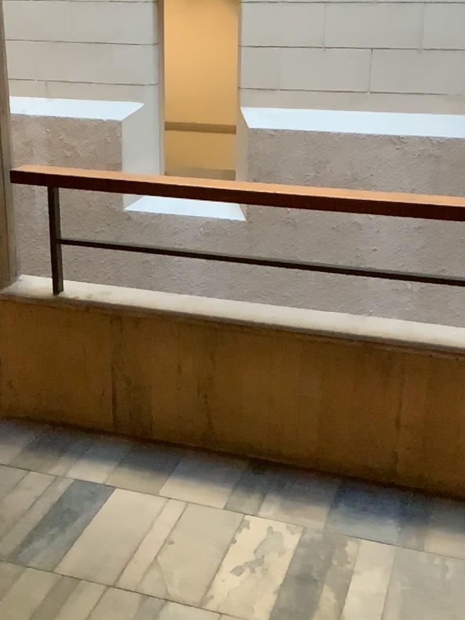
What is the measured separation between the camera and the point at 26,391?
10.9ft

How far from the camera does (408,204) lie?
111 inches

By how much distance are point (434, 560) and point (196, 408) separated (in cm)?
94

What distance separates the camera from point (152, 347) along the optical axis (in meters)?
3.13

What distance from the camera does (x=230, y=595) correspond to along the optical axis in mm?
2473

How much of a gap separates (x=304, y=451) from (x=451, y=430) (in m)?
0.48

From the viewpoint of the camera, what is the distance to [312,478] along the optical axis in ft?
10.0

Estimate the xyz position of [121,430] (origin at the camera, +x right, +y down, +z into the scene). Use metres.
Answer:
(-0.39, 0.43, 3.27)

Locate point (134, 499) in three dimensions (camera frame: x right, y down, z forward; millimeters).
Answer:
(-306, 596, 2892)

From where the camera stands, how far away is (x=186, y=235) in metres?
3.11

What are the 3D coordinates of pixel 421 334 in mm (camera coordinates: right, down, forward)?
(572, 75, 2843)

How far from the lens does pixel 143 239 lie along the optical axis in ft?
10.3

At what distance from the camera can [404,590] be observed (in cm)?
251

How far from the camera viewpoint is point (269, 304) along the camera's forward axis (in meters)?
3.07
